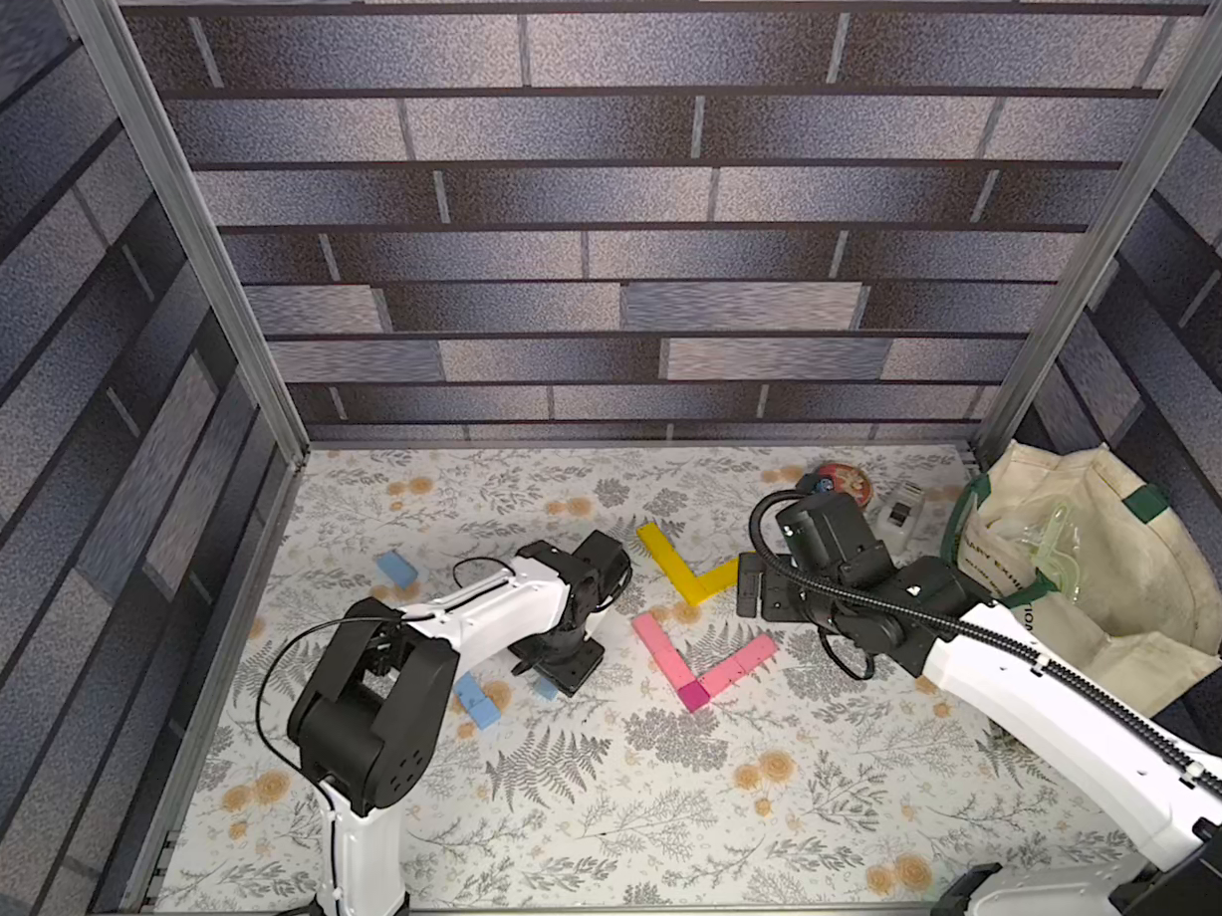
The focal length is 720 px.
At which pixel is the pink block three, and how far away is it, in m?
(672, 661), 0.972 m
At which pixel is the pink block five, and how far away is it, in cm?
(653, 636), 100.2 cm
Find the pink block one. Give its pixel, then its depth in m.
(752, 655), 0.983 m
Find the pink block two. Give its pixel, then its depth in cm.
(723, 675), 95.9 cm
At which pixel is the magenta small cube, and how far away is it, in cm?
(694, 694), 94.3 cm
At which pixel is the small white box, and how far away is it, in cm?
(896, 516), 108.7 cm
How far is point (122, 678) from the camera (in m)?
0.83
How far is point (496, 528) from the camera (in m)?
1.13
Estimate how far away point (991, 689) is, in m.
0.50
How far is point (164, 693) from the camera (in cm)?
90.8
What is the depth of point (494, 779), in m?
0.88
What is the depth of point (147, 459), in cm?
87.4
